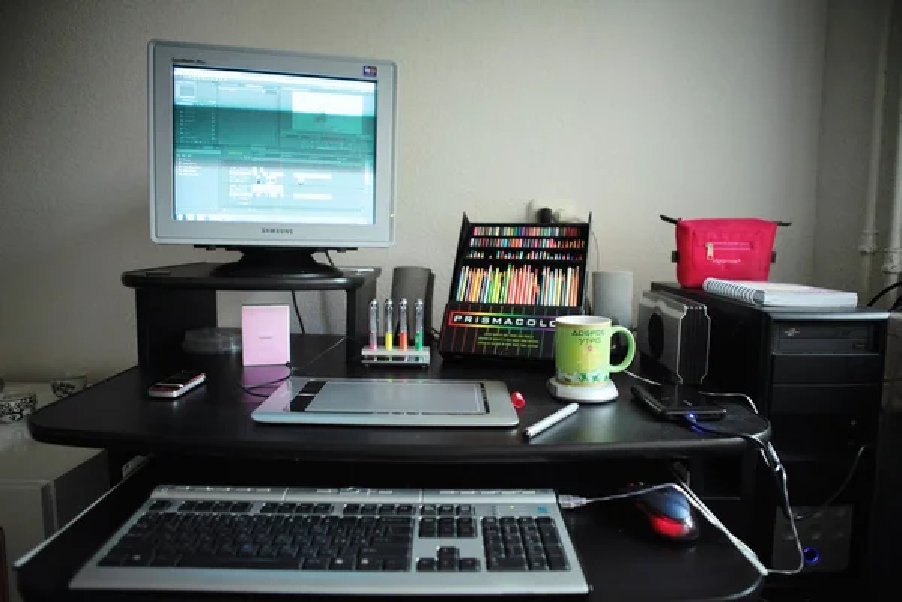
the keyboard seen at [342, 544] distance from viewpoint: 24 in
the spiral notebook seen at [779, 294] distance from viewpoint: 34 in
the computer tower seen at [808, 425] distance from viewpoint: 34 in
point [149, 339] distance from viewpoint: 39 in
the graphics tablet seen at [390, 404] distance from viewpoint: 31 in
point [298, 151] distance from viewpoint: 38 in
